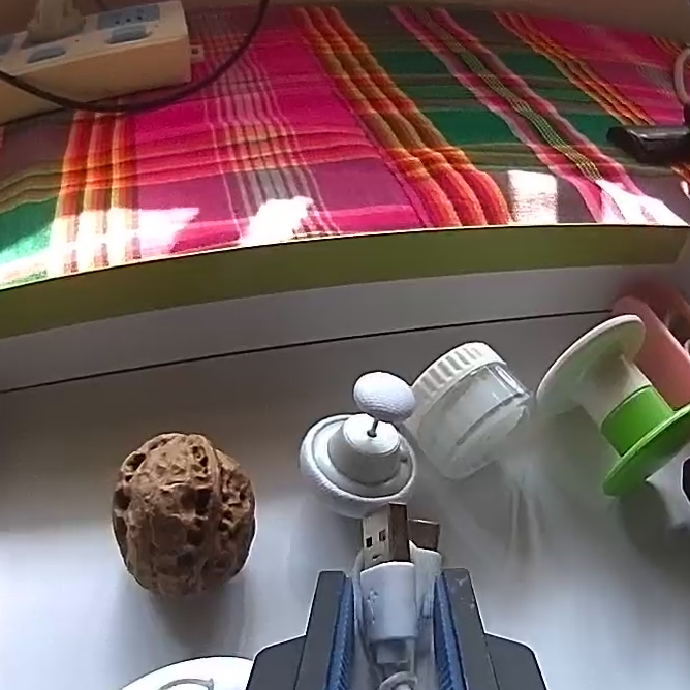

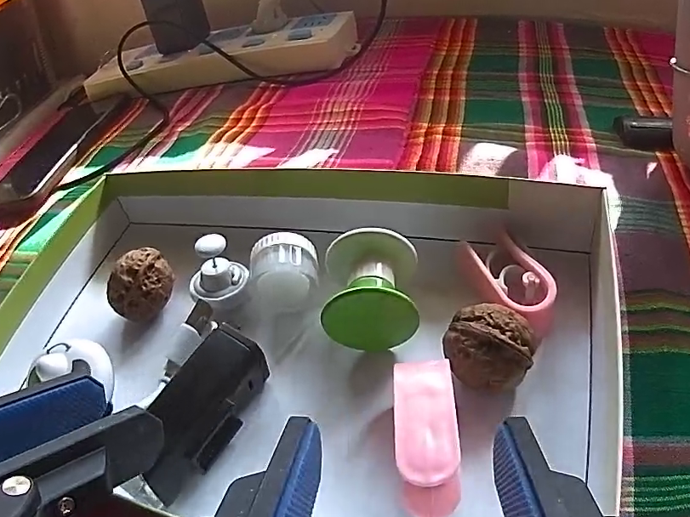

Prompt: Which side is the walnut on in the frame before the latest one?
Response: left

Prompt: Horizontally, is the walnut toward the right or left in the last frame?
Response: right

